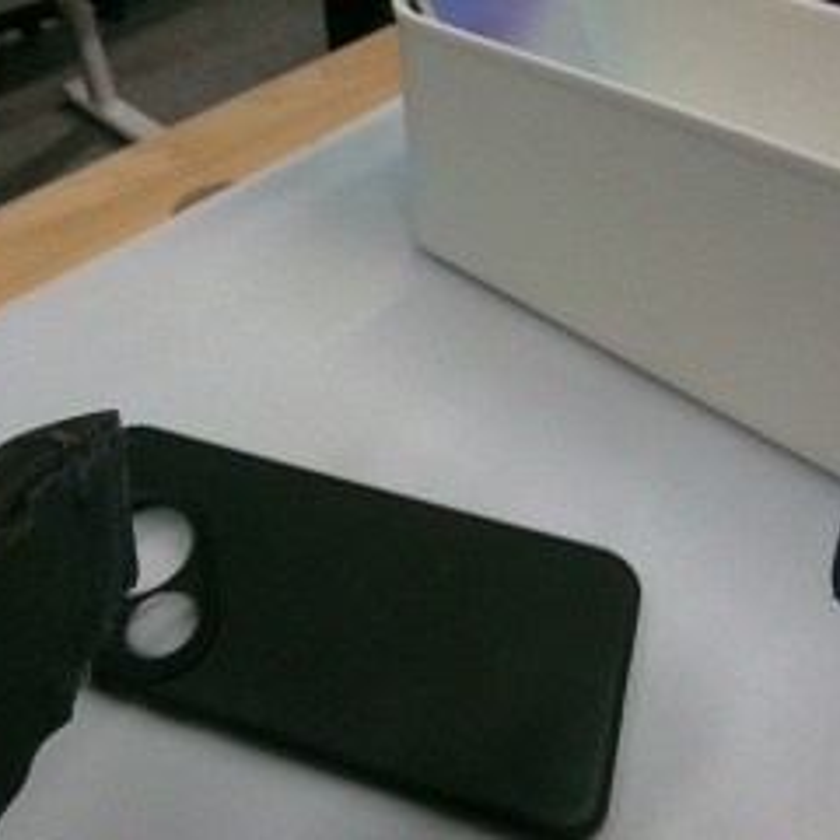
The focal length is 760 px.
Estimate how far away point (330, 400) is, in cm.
25.6
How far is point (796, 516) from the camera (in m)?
0.23
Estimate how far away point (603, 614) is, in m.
0.20
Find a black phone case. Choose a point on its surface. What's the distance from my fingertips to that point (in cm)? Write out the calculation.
Where the fingertips would meet: at (477, 471), depth: about 11.4 cm
Black phone case: at (372, 638), depth: about 19.0 cm
Ahead = object depth - fingertip depth = 19.0 - 11.4 = 7.6 cm
Right of the fingertips: about -2.0 cm
Down from the fingertips: about 4.7 cm
Total distance = sqrt(ahead^2 + right^2 + down^2) = sqrt(7.6^2 + (-2.0)^2 + 4.7^2) = 9.2 cm
